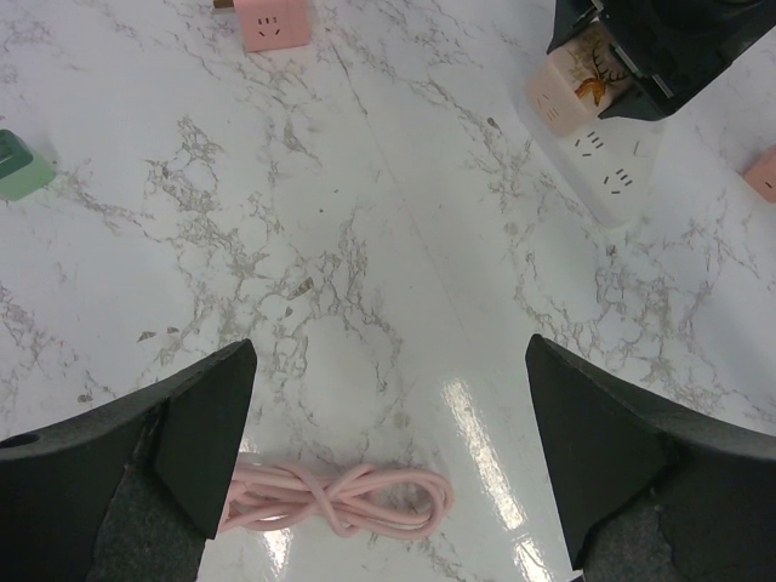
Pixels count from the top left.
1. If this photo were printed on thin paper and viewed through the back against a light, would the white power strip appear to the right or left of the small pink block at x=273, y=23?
left
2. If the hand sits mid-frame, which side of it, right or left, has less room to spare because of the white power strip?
right
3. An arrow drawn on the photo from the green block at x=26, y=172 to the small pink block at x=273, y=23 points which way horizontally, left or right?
right
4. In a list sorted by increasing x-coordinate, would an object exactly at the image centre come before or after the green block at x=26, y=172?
after
